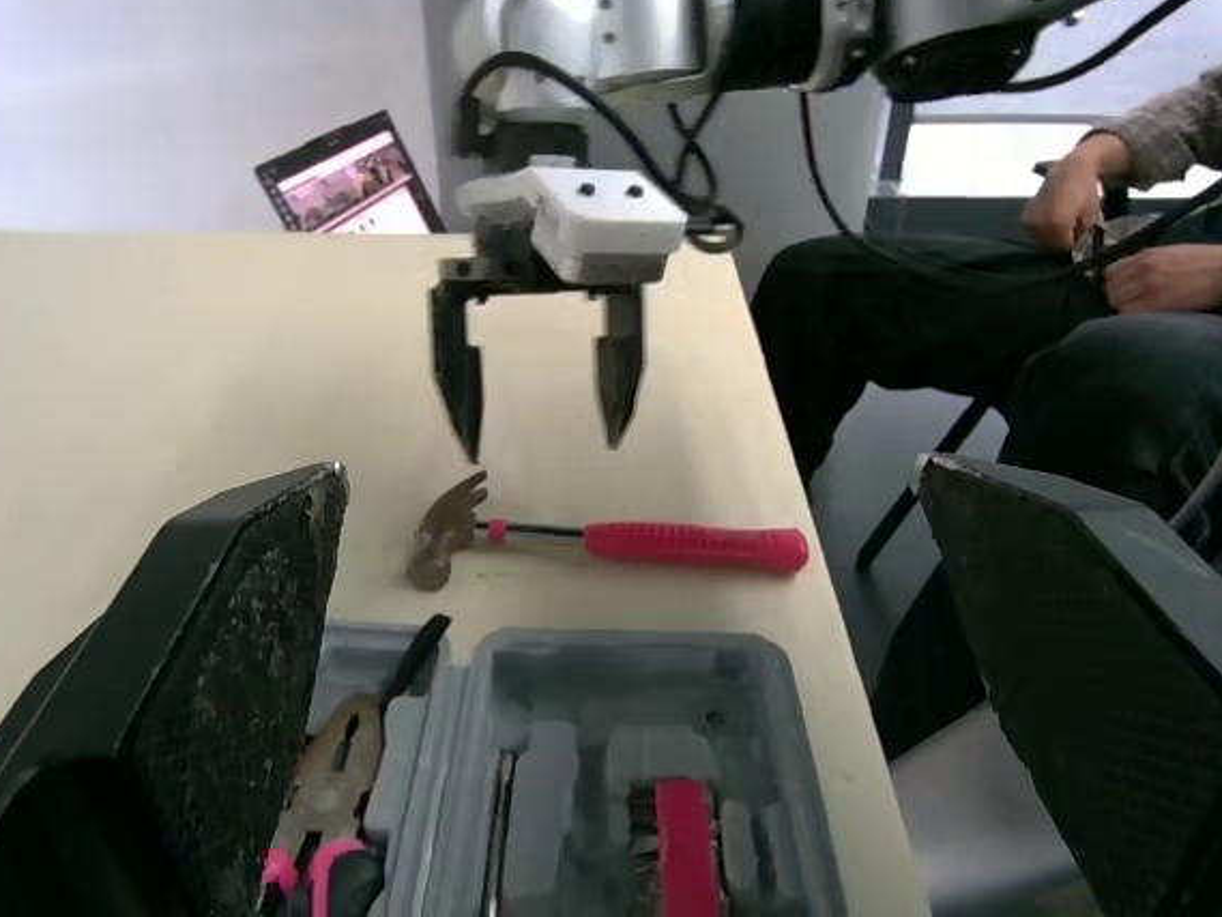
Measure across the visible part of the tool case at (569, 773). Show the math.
Physical span ≈ 14.1 cm
Endpoints: (379, 773), (815, 773)
Span in the image = 815 − 379 = 436 px
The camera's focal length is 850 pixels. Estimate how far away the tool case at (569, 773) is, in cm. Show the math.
Depth = focal length × physical span / span in the image = 850 × 14.1 / 436 = 27.5 cm
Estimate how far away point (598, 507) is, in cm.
41.1
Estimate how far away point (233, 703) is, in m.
0.069
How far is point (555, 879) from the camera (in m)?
0.247
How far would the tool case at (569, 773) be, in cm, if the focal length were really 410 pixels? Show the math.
Depth = focal length × physical span / span in the image = 410 × 14.1 / 436 = 13.3 cm
